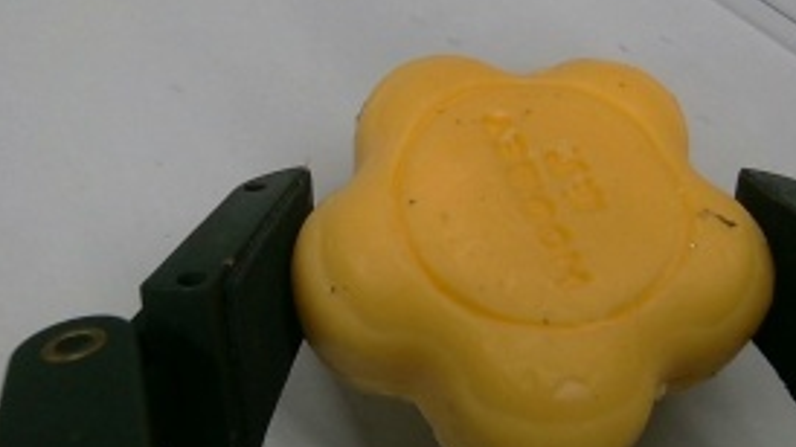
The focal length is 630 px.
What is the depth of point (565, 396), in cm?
6.3
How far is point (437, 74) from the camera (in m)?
0.083
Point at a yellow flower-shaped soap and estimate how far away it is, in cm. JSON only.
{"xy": [533, 271], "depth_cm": 6.8}
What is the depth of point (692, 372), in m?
0.074
